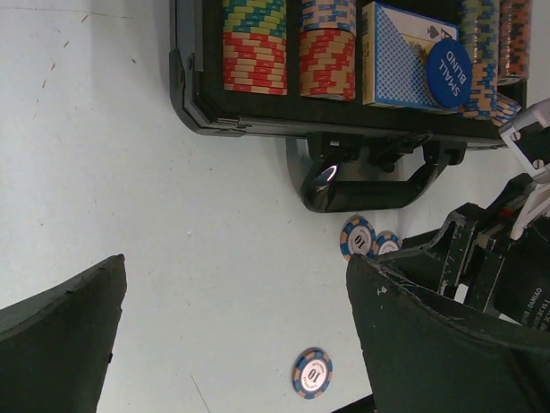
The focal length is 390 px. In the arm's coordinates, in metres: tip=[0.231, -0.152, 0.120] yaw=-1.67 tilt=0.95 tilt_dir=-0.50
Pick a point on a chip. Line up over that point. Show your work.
Chip: pixel (313, 366)
Where the gripper would land: (154, 241)
Error right in the image ~ 0.133 m
Error up in the image ~ -0.110 m
Image right, in the arm's axes = (cos(yaw), sin(yaw)) = (cos(-1.67), sin(-1.67)) = (-0.099, -0.995)
Image up, in the arm's axes = (-sin(yaw), cos(yaw)) = (0.995, -0.099)
Move = error right * image right + error up * image up = 0.133 * (-0.099, -0.995) + (-0.110) * (0.995, -0.099) = (-0.123, -0.121) m
New position = tip + move = (0.231, -0.152) + (-0.123, -0.121) = (0.108, -0.273) m
Distance to move = sqrt((-0.123)**2 + (-0.121)**2) = 0.173 m
Lined up to begin with (within 0.02 m)? 0.173 >= 0.02, so no
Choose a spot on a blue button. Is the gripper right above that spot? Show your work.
Blue button: pixel (448, 66)
Where the gripper would land: (154, 241)
Error right in the image ~ 0.195 m
Error up in the image ~ 0.121 m
Image right, in the arm's axes = (cos(yaw), sin(yaw)) = (cos(-1.67), sin(-1.67)) = (-0.099, -0.995)
Image up, in the arm's axes = (-sin(yaw), cos(yaw)) = (0.995, -0.099)
Move = error right * image right + error up * image up = 0.195 * (-0.099, -0.995) + 0.121 * (0.995, -0.099) = (0.101, -0.206) m
New position = tip + move = (0.231, -0.152) + (0.101, -0.206) = (0.332, -0.358) m
Distance to move = sqrt(0.101**2 + (-0.206)**2) = 0.229 m
Lined up (within 0.02 m)? 0.229 >= 0.02, so no
